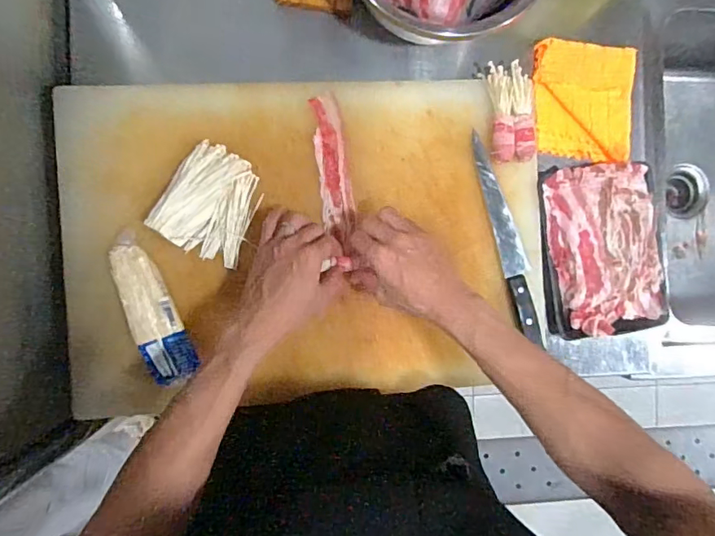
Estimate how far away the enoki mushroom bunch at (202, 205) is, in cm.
58.3
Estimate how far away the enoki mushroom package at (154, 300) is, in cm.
58.1
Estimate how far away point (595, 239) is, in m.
0.640
